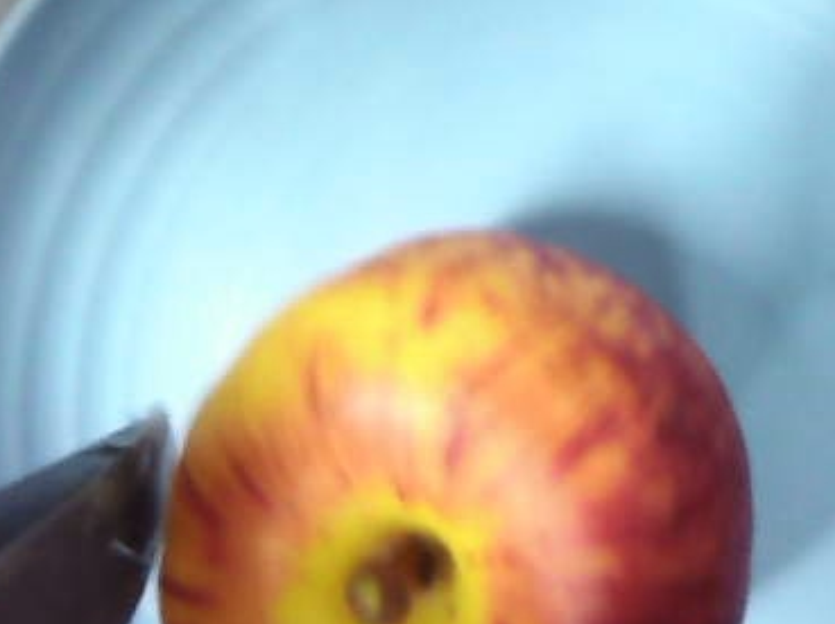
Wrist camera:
Need to know: does aligning with the blue plate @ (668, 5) require a leftward move of the jaws?
A) No
B) Yes
A) No

Distance, please: fingertips to the apple.
A) 36 mm
B) 21 mm
C) 12 mm
D) 7 mm
A) 36 mm

How far should I advance the hand so its fingertips are level with the blue plate?
A) 11 mm
B) 22 mm
C) 45 mm
C) 45 mm

